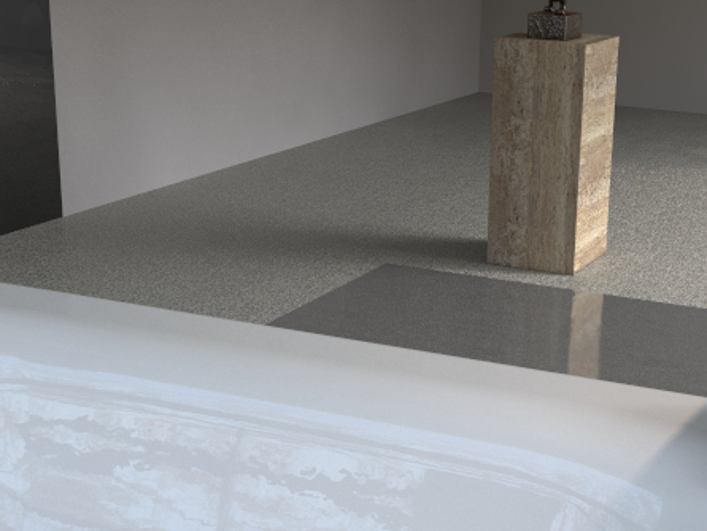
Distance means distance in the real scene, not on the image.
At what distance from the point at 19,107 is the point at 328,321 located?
1474 millimetres

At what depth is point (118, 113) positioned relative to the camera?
5.15 m

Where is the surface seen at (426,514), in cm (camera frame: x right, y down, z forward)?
(9, 32, 179)

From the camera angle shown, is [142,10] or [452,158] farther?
[452,158]

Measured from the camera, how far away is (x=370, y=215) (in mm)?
5044

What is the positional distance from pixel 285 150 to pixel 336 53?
1.96ft

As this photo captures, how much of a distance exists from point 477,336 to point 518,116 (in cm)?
86

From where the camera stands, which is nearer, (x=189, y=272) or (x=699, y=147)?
(x=189, y=272)

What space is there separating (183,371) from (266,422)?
6.0 inches

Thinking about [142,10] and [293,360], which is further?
[142,10]

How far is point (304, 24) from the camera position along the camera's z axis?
624cm

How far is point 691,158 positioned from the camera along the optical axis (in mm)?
6234

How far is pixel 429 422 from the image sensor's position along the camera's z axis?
1.81 m

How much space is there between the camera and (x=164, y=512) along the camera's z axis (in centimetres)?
196

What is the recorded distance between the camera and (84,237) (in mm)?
4676

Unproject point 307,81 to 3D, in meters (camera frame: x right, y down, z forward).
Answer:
(-0.19, -0.80, 6.33)

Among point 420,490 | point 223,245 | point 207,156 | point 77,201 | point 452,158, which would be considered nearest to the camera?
point 420,490

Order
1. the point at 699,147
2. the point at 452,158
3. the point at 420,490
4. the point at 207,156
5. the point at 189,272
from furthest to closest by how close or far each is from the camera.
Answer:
the point at 699,147 > the point at 452,158 > the point at 207,156 > the point at 189,272 > the point at 420,490

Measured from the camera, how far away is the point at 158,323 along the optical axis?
2.11m

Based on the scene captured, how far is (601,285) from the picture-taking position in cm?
419

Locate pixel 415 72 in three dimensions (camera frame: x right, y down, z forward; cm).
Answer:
(32, -99, 731)

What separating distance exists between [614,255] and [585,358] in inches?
42.5

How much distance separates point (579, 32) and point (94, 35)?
1.70 m
